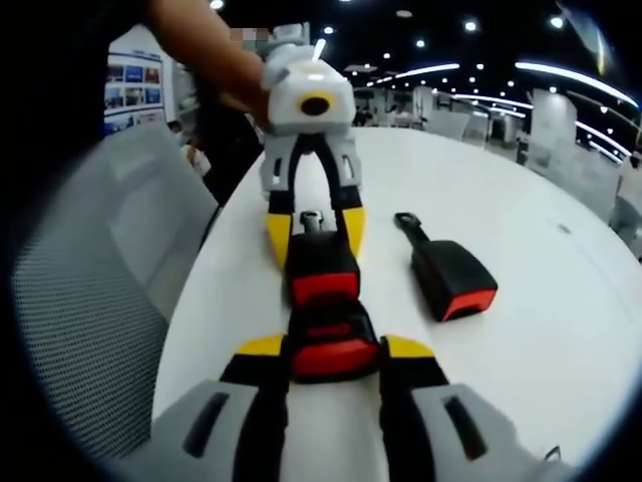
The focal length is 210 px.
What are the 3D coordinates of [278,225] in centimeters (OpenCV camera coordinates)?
(-4.2, -1.8, 17.6)

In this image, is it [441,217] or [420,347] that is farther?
[441,217]

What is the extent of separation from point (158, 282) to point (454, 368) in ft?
0.850

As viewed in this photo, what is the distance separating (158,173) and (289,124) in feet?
0.606

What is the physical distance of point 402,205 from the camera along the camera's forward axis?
11.04 inches

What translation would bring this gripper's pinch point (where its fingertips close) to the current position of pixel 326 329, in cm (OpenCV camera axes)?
(-0.5, -1.7, -1.8)

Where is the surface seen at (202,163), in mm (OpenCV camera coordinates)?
(-959, -631, 1319)

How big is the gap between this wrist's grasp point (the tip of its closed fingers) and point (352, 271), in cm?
4.8

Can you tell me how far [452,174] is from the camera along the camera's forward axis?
41.9 centimetres

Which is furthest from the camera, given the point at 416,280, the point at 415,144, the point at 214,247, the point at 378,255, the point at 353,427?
the point at 415,144

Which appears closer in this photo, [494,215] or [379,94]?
[494,215]

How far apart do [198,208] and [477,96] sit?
6.570 meters

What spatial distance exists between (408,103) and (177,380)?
6.462 metres

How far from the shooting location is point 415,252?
6.59 inches

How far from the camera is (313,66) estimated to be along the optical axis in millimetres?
128

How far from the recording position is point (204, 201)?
0.282 m

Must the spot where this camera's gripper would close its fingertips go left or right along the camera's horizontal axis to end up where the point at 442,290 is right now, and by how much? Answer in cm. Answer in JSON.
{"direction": "right", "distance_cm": 7.1}

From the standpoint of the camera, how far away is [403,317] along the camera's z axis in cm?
13.8

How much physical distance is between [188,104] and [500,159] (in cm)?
272.1

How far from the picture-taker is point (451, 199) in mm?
300

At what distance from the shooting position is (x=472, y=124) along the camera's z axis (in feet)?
13.061

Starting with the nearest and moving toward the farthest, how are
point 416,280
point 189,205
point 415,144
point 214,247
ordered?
point 416,280
point 214,247
point 189,205
point 415,144

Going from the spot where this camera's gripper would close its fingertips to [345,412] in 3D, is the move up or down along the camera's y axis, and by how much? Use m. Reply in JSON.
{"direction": "down", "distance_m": 0.028}

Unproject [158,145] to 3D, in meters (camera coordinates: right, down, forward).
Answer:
(-0.232, -0.138, 0.195)

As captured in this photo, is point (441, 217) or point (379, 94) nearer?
point (441, 217)

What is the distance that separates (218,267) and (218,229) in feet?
0.276

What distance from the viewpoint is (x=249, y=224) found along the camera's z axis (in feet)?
0.850
